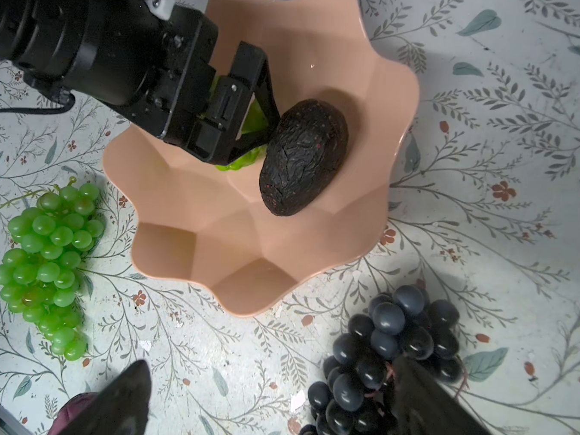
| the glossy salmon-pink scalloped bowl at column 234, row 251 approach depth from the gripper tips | 15.0 cm. |
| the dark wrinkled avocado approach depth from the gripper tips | 14.4 cm. |
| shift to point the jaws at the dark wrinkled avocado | 1.8 cm right, 2.8 cm up. |
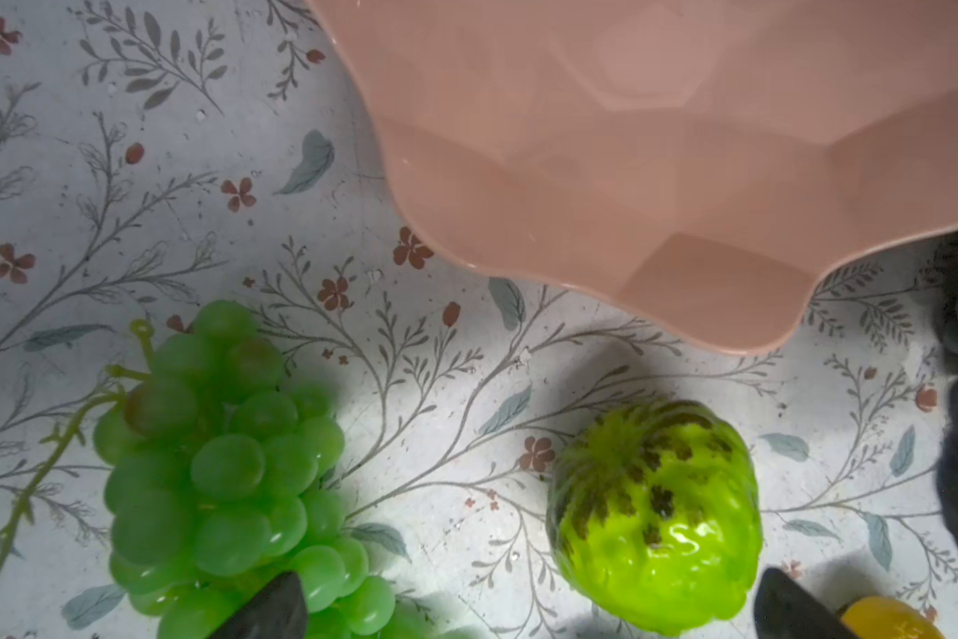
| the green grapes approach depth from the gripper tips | 3.4 cm. |
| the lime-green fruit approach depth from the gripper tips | 3.7 cm. |
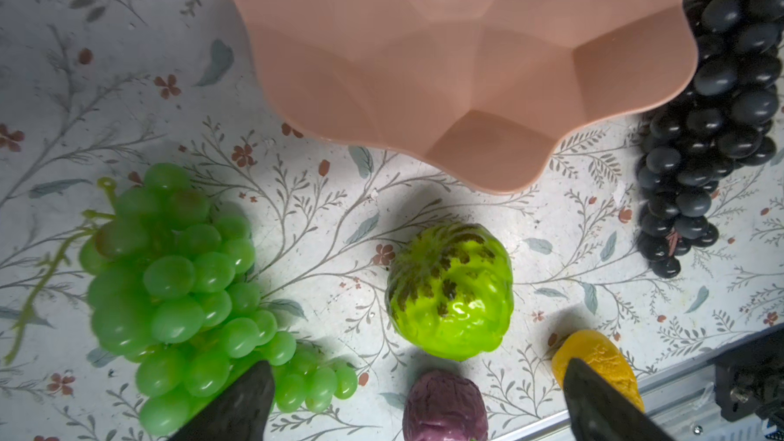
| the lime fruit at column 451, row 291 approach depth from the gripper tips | 4.7 cm. |
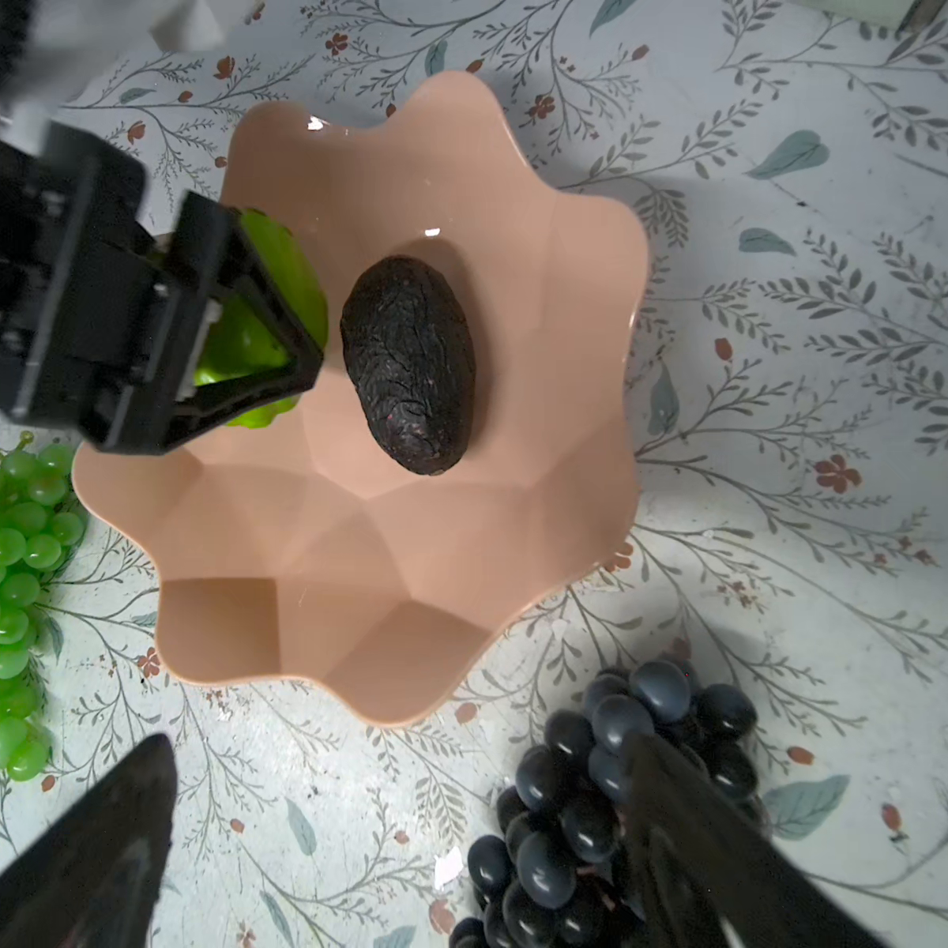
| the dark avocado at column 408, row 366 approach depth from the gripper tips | 14.6 cm. |
